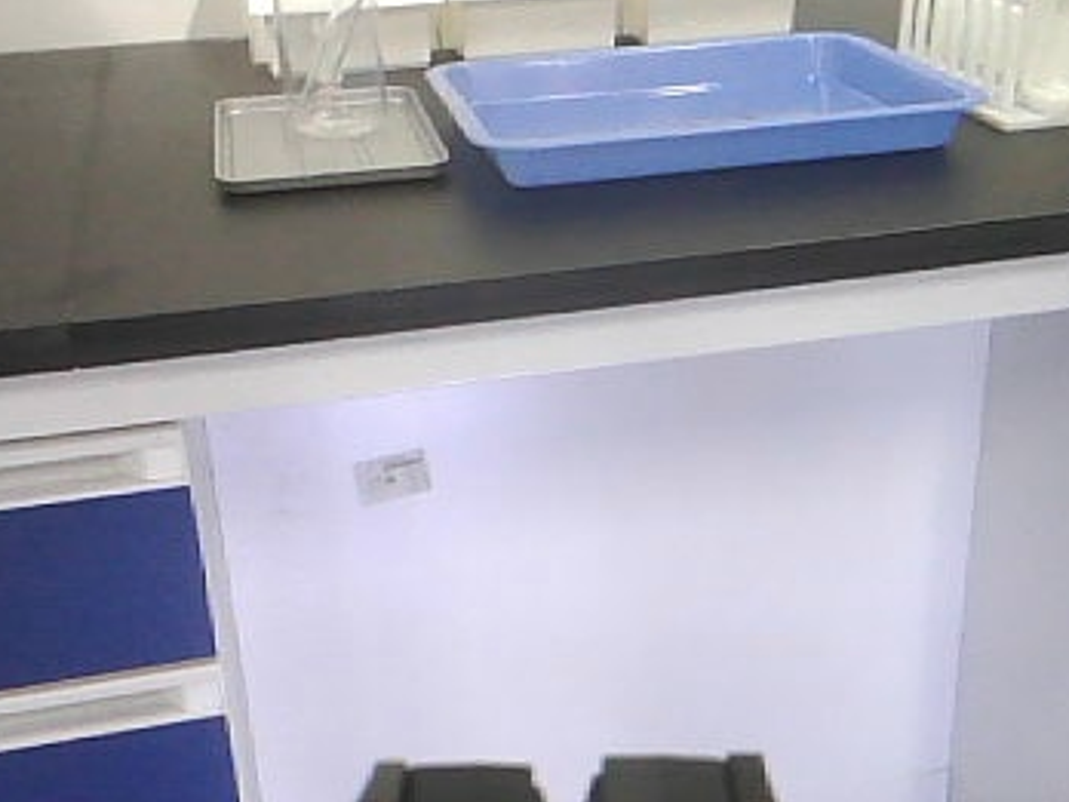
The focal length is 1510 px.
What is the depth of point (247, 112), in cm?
109.6
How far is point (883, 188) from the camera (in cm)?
88.4
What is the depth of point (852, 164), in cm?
93.2
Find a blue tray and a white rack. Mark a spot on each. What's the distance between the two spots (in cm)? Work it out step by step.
Blue tray: at (615, 106), depth ≈ 108.9 cm
White rack: at (1012, 13), depth ≈ 102.1 cm
Difference in the image plane ≈ 26.8 cm
Depth difference = 108.9 - 102.1 = 6.8 cm
Total distance = sqrt(difference in the image plane^2 + depth difference^2) = sqrt(26.8^2 + 6.8^2) = 27.6 cm
